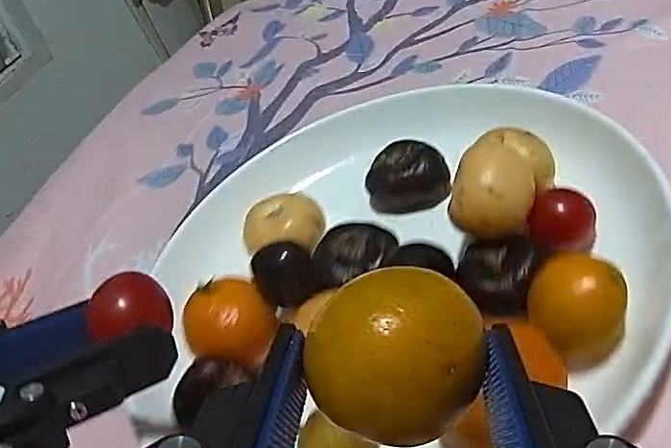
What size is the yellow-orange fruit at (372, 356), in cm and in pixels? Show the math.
Real span ≈ 3.5 cm
Edges: (303, 356), (485, 356)
Span in pixels = 485 − 303 = 182 px
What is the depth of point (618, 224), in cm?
24.3
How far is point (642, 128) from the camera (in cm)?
31.3
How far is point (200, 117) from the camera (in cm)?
50.0
